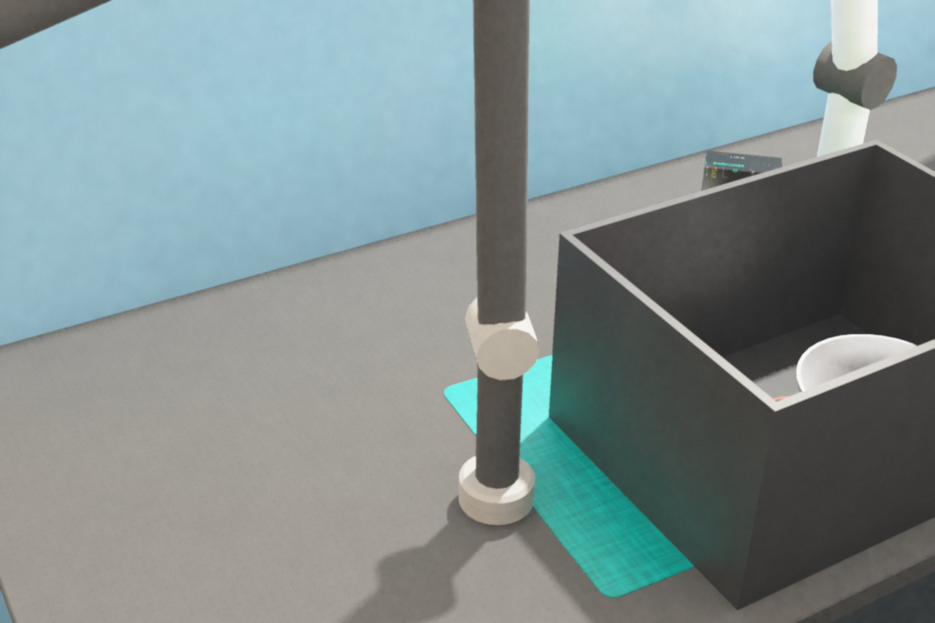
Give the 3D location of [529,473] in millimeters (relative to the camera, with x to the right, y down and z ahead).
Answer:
(58, 150, 1186)

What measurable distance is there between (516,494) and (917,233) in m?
0.516

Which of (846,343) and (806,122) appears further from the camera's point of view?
(806,122)

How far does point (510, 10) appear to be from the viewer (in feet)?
2.980

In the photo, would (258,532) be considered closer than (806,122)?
Yes

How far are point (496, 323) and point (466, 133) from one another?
22.26 inches

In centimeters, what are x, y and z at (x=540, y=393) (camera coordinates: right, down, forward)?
(7.7, 8.6, 134.1)

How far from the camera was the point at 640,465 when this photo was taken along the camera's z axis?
1.172m

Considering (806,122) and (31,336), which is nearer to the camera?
(31,336)

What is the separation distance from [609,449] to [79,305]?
623 millimetres

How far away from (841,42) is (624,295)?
606mm

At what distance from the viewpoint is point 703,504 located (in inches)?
43.19

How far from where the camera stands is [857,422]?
1.039 meters

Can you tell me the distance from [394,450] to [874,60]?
76.8 centimetres

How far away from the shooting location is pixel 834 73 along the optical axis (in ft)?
5.147

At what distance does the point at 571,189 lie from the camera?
1709mm

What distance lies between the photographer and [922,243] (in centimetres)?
132.2

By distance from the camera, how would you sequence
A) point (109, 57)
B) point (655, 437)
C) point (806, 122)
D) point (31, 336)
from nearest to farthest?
point (655, 437), point (109, 57), point (31, 336), point (806, 122)

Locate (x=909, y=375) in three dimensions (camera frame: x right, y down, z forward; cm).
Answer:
(36.1, 5.2, 104.3)

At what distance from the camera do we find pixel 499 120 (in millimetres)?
956

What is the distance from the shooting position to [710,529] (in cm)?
109.8

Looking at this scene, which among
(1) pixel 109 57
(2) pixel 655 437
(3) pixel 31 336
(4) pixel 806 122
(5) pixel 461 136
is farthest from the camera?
(4) pixel 806 122

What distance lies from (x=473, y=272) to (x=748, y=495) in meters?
0.583
